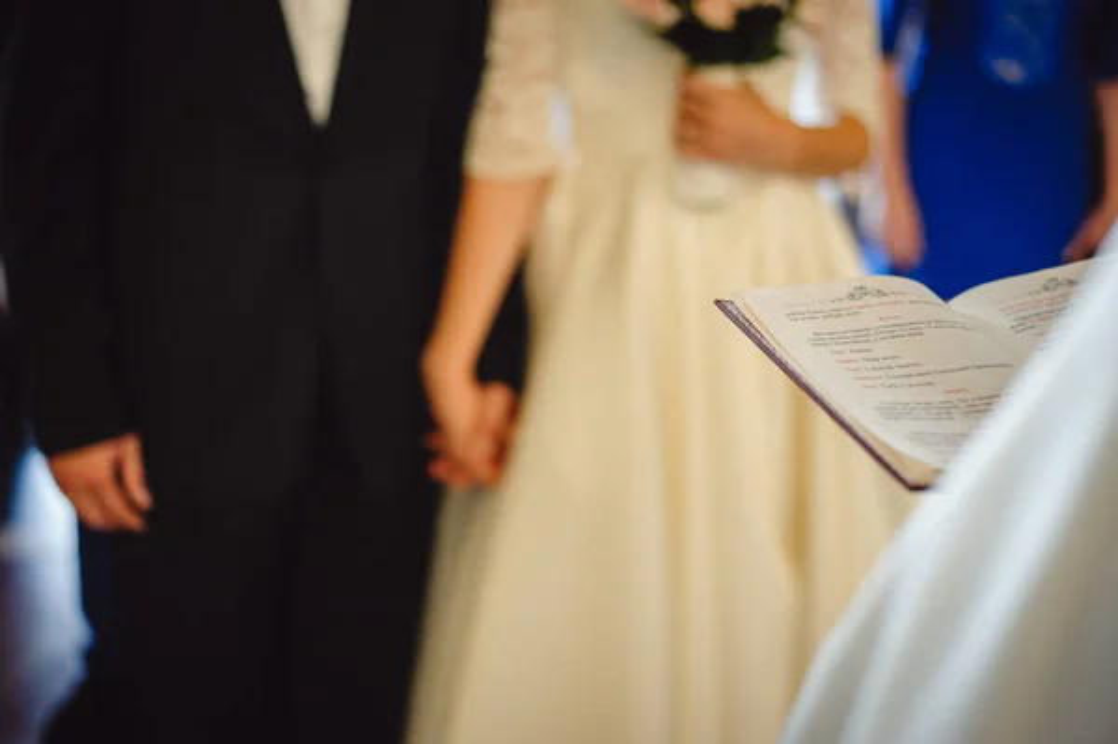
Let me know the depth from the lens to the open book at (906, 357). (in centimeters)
The open book at (906, 357) sits 72.0 cm from the camera.
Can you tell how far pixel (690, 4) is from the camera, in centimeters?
The z-distance from the camera to pixel (690, 4) is 104.4 cm.
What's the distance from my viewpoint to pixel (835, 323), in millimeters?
The estimated depth of pixel (835, 323) from the camera is 731 mm.
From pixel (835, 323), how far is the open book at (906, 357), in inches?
The estimated distance from the open book at (906, 357) to pixel (835, 323) is 2.0 in.
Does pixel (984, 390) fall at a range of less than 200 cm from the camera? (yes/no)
yes
